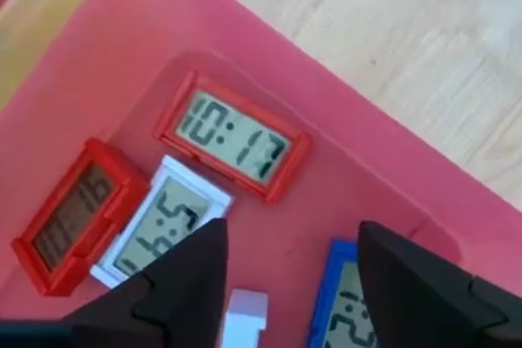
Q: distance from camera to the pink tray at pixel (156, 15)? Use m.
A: 0.169 m.
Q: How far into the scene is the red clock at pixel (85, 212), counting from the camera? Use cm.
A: 18.5 cm.
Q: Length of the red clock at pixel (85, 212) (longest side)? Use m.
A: 0.066 m.
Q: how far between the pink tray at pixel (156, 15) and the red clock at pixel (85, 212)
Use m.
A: 0.089 m.
